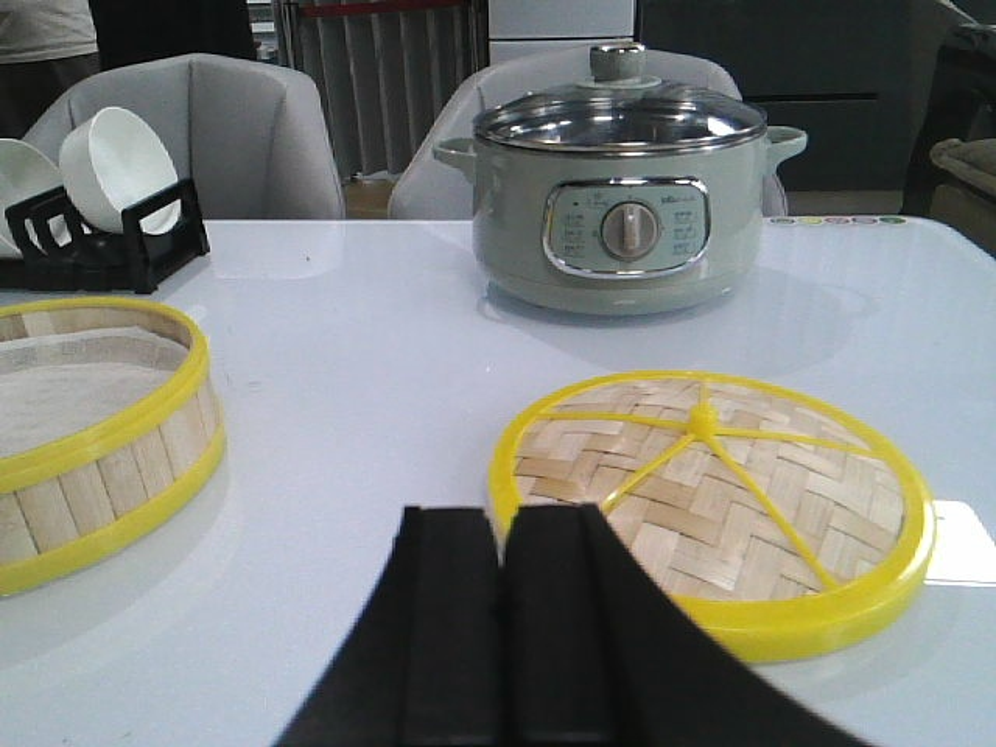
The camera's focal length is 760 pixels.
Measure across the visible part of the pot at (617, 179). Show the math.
True span ~ 25.2 cm
Opposite edges: (478, 117), (752, 263)
Span in the image = sqrt((752 - 478)**2 + (263 - 117)**2) = 310 px
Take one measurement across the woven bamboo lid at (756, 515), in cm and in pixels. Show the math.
True span ~ 21.3 cm
Opposite edges: (541, 401), (911, 597)
Span in the image = sqrt((911 - 541)**2 + (597 - 401)**2) = 419 px
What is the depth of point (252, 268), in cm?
75.4
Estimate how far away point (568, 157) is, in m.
0.544
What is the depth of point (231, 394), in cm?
53.1
